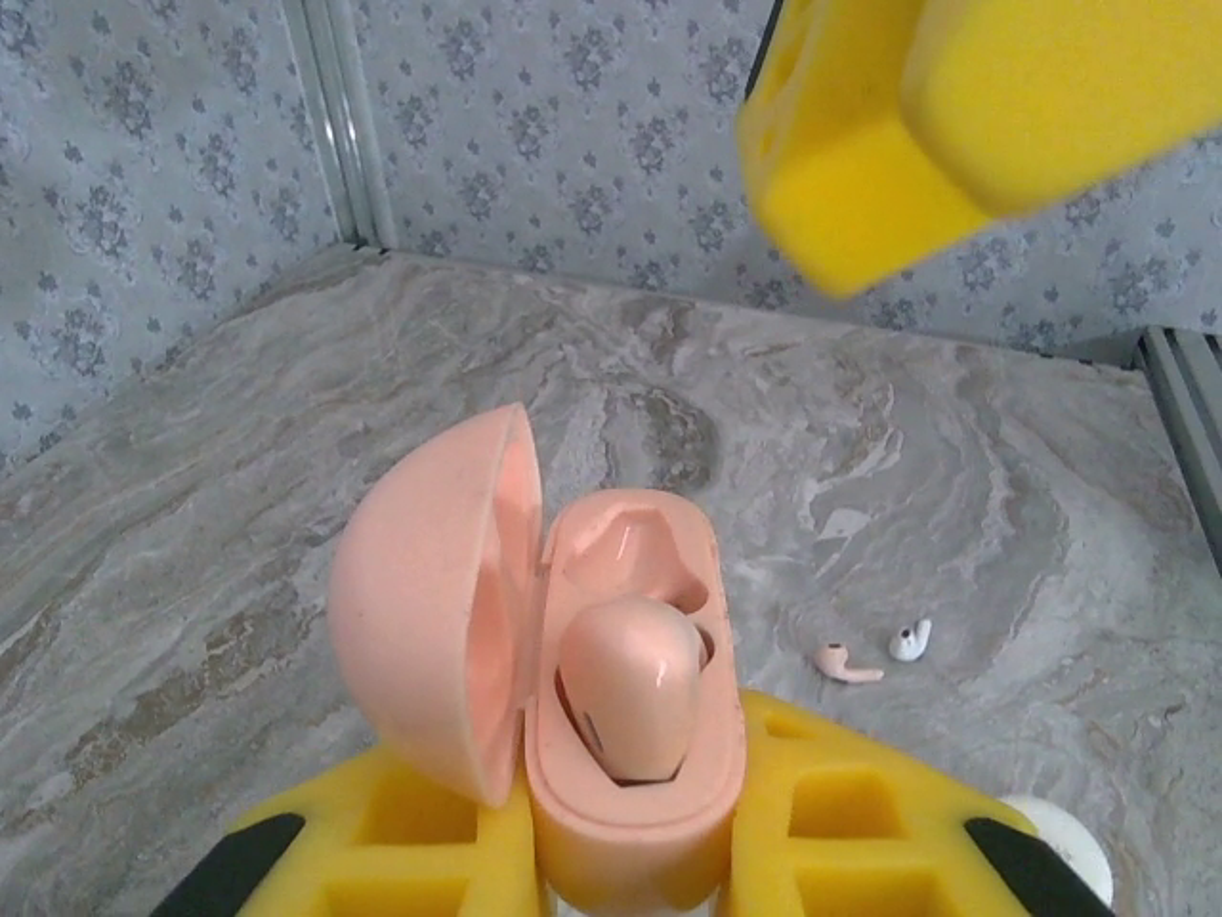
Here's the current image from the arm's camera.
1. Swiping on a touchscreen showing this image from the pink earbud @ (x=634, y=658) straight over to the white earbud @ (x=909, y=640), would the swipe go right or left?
Right.
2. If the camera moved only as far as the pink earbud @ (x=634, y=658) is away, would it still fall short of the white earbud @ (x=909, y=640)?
Yes.
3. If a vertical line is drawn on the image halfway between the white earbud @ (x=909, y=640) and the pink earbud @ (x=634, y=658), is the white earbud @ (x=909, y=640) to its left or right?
Right.
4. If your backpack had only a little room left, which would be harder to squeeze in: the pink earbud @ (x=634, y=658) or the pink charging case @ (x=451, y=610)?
The pink charging case.
